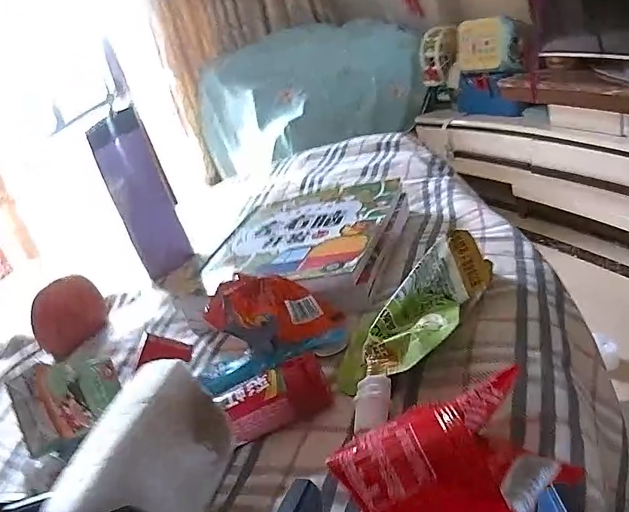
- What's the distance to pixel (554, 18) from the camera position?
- Around 112.6 cm.
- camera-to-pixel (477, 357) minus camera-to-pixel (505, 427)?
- Around 4.0 cm.
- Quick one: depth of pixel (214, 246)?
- Around 51.0 cm.
